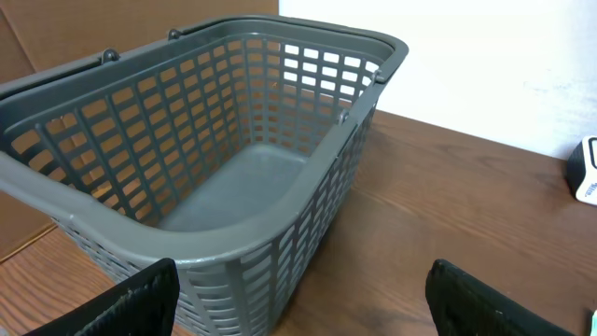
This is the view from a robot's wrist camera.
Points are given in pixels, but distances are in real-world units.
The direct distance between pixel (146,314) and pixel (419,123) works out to 79.2 cm.
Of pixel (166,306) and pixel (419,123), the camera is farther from pixel (419,123).
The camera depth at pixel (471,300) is 7.0 cm.
